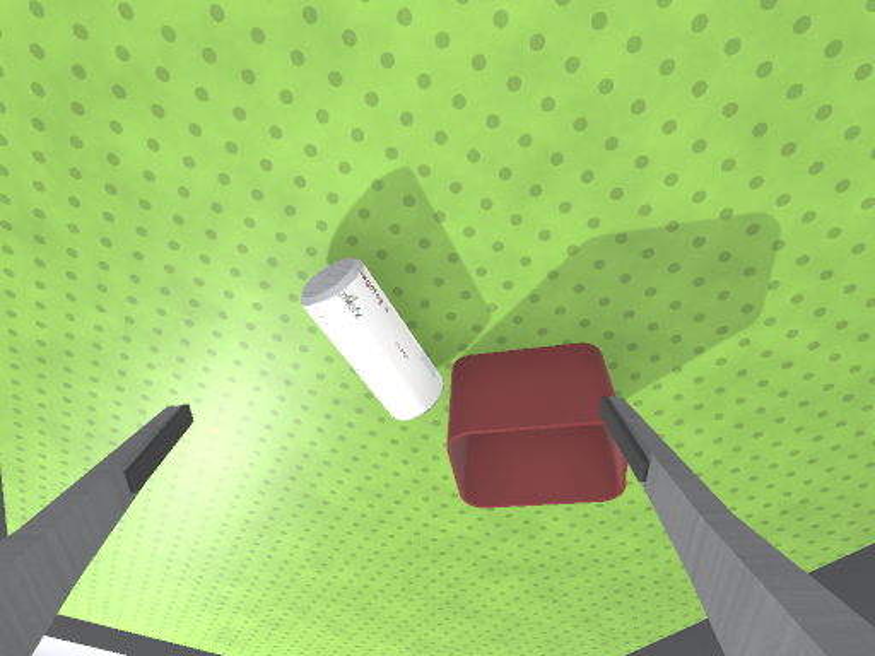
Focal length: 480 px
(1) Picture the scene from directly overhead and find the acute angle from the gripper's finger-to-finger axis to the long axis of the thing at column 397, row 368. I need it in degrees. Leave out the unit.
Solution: 63
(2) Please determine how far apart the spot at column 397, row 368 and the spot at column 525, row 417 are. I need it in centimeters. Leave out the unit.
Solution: 10
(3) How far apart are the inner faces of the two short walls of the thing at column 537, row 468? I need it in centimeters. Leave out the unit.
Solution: 12
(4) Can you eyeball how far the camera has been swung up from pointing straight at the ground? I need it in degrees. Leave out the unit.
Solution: 37
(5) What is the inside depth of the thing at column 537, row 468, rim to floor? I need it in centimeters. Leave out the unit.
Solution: 8
